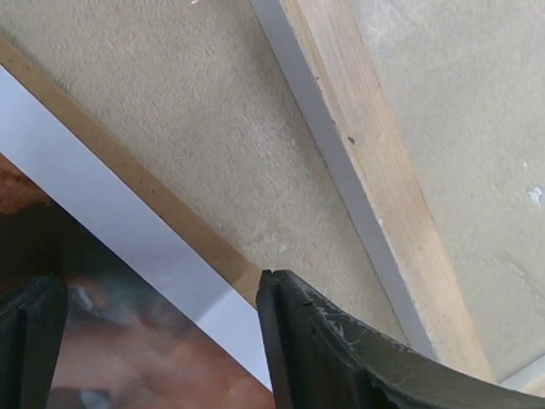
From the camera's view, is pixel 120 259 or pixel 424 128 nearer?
pixel 120 259

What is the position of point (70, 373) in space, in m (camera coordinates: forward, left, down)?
(0.155, 0.061, 0.051)

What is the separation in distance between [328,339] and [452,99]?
104 millimetres

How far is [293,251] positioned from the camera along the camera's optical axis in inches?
6.76

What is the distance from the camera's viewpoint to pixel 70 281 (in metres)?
0.14

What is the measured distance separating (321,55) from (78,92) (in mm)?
62

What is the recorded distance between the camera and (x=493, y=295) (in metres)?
0.21

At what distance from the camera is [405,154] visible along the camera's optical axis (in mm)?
152

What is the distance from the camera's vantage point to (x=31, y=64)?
0.412 feet

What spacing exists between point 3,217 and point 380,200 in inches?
4.00

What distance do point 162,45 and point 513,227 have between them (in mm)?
136

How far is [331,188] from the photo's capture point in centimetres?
16.9

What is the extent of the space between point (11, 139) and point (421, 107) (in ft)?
0.39

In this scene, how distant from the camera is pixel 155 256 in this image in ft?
0.50

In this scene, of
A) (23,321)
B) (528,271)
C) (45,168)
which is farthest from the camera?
(528,271)

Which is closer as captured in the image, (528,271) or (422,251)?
(422,251)

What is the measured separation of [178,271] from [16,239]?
0.153 feet

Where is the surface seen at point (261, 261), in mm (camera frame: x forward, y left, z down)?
(169, 4, 18)

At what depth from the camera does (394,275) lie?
6.65 inches

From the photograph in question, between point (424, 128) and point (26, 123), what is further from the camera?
point (424, 128)

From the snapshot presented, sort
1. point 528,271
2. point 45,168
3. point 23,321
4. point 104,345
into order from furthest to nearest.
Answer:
point 528,271 > point 104,345 > point 45,168 > point 23,321

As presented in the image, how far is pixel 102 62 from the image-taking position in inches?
5.21

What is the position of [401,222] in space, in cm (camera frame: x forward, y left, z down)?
(15.8, -3.5, 0.5)
